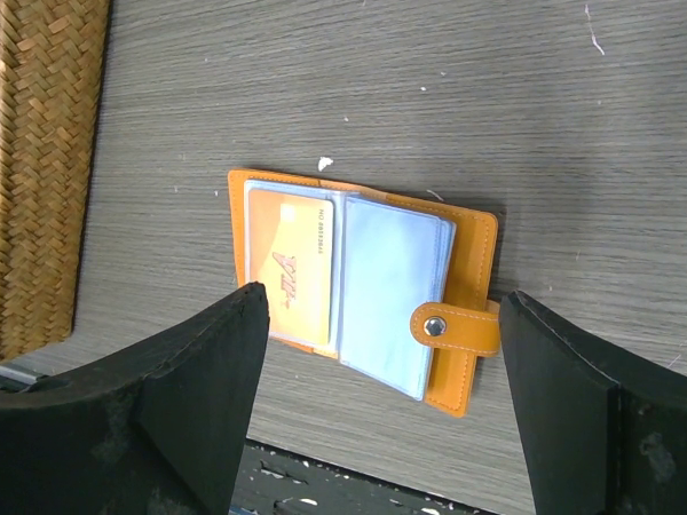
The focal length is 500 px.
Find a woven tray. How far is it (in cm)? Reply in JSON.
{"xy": [4, 22], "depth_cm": 26.1}
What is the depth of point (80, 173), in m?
0.338
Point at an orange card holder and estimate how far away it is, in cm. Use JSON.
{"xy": [456, 323], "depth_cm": 21.9}
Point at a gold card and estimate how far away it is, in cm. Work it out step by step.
Pixel: (291, 218)
Endpoints: (290, 195), (290, 338)
Size in the image = 338 - 195 = 143 px
Real size: about 8.5 cm
Depth = focal length * real size / size in the image = 500 * 8.5 / 143 = 29.7 cm
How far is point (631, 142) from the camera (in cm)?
20.3
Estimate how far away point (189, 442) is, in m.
0.092
